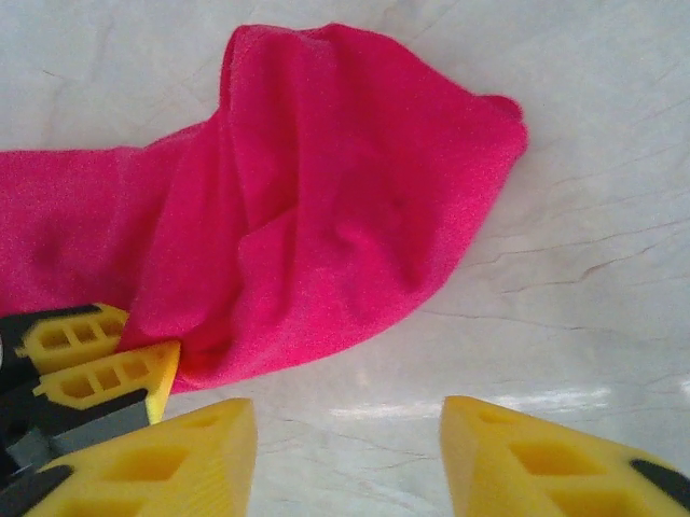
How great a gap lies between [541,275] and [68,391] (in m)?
0.198

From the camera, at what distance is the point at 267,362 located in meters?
0.170

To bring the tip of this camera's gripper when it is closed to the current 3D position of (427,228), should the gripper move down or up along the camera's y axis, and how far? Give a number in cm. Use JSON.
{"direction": "up", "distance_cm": 4.7}

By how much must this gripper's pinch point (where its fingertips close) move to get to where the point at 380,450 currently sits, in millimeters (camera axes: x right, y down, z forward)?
(21, 71, 140)

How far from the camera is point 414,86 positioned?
6.65 inches

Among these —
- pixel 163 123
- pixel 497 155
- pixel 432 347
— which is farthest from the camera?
pixel 163 123

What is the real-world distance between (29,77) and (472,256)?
12.63 inches

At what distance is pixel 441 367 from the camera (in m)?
0.209

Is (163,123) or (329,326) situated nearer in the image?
(329,326)

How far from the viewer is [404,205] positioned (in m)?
0.167

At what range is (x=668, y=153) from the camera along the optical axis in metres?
0.156

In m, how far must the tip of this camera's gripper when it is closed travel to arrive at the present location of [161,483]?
0.043

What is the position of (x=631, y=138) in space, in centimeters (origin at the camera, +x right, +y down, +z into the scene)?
(11.1, -4.7, 16.0)

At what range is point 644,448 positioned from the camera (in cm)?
17.9

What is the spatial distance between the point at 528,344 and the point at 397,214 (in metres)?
0.087

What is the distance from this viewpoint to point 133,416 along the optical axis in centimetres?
17.3

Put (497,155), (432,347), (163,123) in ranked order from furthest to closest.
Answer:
1. (163,123)
2. (432,347)
3. (497,155)

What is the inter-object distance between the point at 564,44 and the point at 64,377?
23.4 cm

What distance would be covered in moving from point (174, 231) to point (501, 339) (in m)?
0.156

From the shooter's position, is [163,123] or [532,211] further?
[163,123]

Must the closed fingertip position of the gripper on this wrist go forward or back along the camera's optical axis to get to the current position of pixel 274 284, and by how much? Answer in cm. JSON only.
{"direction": "forward", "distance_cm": 6.0}

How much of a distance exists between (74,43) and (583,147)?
30.1 centimetres

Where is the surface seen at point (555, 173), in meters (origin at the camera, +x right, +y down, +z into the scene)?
(0.089, -0.035, 0.173)

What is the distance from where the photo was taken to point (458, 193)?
0.160 meters

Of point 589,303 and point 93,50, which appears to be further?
point 93,50

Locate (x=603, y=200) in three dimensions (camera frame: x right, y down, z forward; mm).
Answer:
(105, -24, 168)

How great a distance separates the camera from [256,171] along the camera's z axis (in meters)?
0.162
